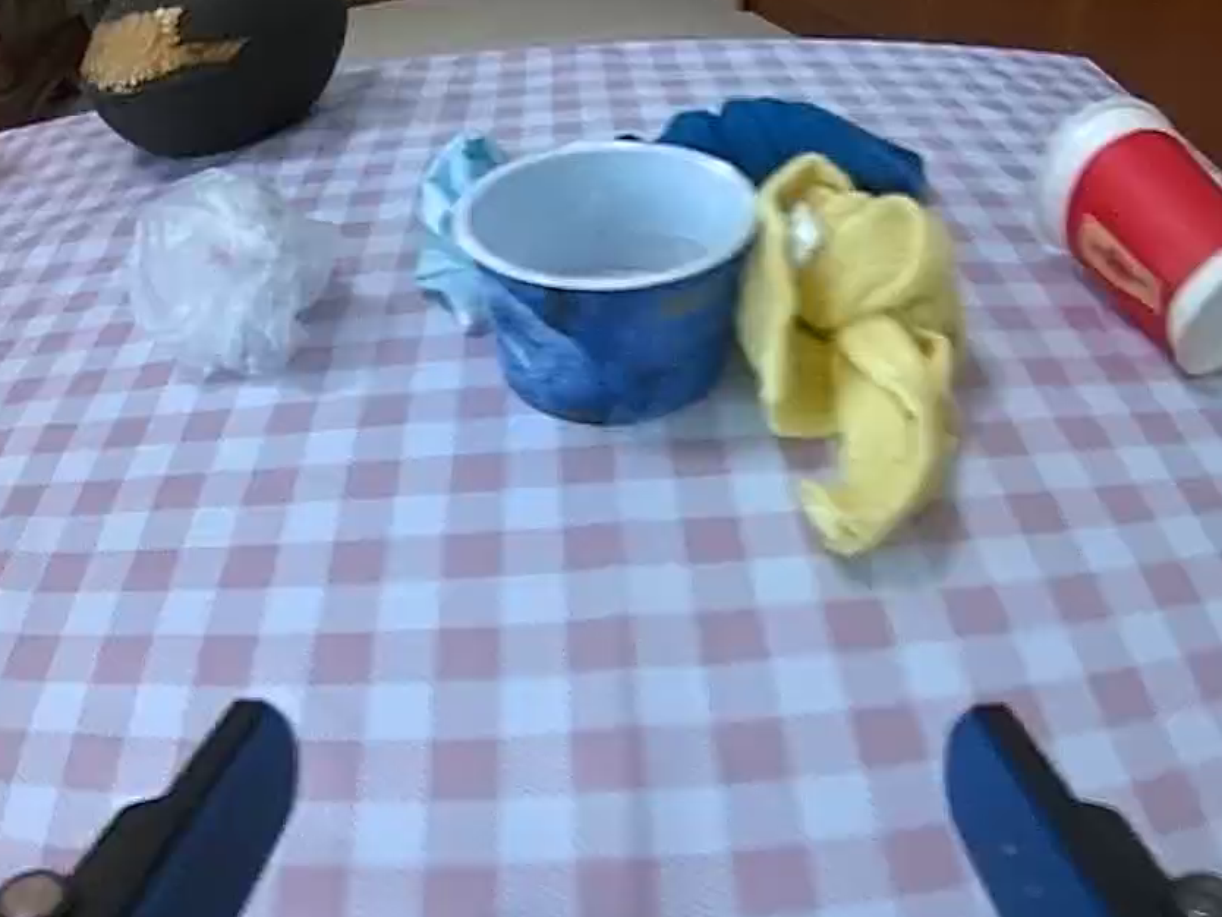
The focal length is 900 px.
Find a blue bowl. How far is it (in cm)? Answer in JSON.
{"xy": [608, 248], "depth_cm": 27.6}
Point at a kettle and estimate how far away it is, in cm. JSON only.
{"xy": [210, 56], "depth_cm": 35.8}
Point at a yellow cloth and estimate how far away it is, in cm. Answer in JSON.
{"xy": [853, 314], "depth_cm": 22.9}
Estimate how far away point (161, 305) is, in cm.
25.1
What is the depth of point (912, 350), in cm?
22.4
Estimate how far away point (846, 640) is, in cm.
19.1
